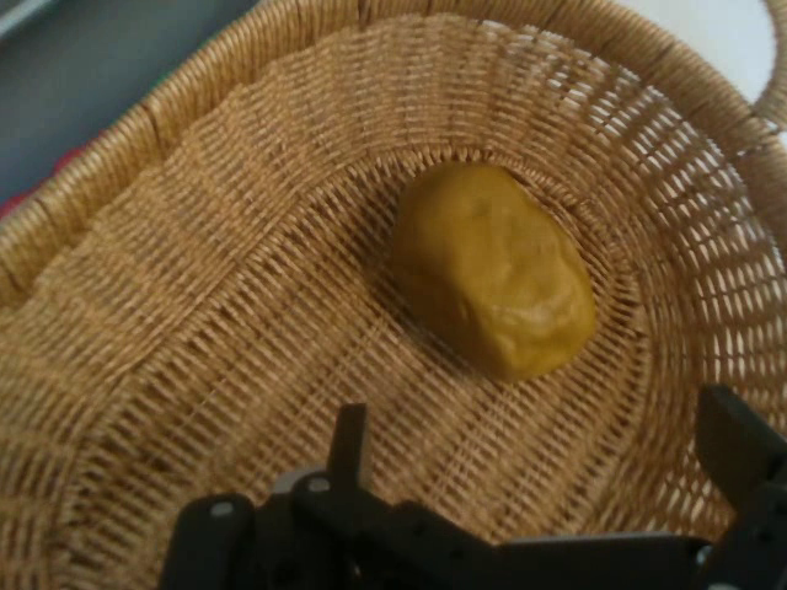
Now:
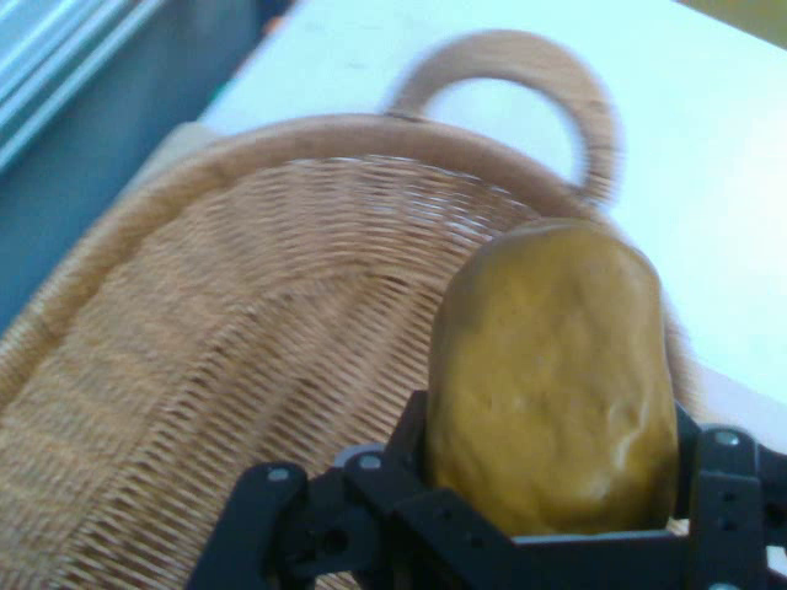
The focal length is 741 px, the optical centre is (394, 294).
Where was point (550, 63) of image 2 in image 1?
out of view
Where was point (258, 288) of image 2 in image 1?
[368, 151]
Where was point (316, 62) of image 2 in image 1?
out of view
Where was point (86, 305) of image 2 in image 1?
[200, 120]
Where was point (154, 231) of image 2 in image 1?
[283, 56]
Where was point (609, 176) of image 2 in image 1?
[773, 103]
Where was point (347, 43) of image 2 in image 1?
out of view
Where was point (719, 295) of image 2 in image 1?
out of view
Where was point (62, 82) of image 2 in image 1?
out of view
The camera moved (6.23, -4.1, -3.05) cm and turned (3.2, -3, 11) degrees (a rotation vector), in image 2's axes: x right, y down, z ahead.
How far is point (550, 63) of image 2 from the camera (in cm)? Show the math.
Match in image 1: out of view, so can't triangulate
Estimated depth ≈ 37.9 cm
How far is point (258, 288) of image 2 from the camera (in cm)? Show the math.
Match in image 1: (368, 151)
Lens distortion: small
With the camera's turn undone = (368, 151) rotated by (-3.2, 3, -11) degrees = (384, 197)
Parallax in x = 384 - 258 = 126 px
Pixels from centre = 384 - 394 = -10 px
Depth = (focal length * move right - pixels from centre * move ahead) / parallax = (741 * 6.23 - (-10) * (-3.05)) / 126 = (4616.43 - 30.5) / 126 = 4585.93 / 126 = 36.4 cm
